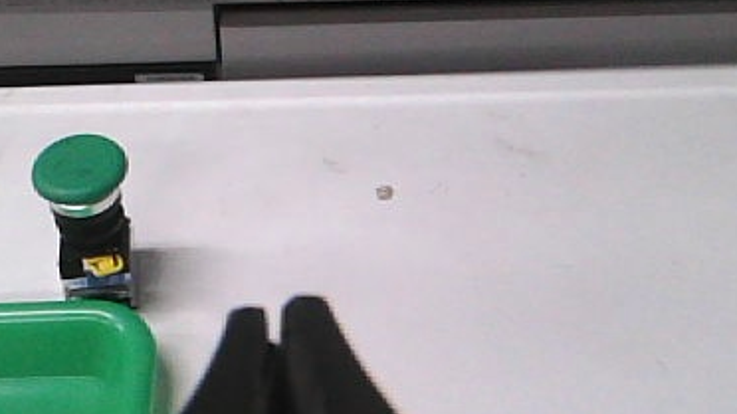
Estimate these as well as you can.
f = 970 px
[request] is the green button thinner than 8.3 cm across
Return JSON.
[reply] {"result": true}
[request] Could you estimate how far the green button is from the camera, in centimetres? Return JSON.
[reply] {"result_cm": 39.2}
